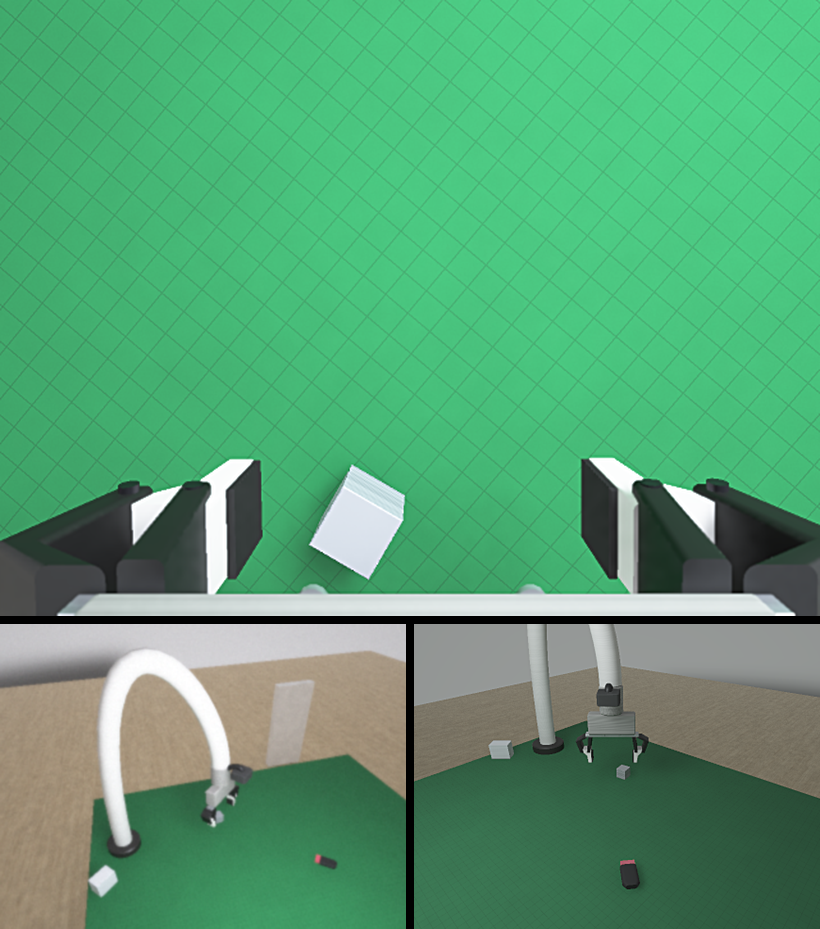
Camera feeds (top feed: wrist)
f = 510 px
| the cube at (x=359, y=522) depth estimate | 17.8 cm |
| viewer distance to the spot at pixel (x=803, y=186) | 19.7 cm |
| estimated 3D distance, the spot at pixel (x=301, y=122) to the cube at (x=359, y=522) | 15.0 cm |
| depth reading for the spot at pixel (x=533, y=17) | 19.8 cm |
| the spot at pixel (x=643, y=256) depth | 19.9 cm |
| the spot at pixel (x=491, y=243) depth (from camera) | 20.0 cm |
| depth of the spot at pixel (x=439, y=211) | 20.0 cm |
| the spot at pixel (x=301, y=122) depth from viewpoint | 20.0 cm |
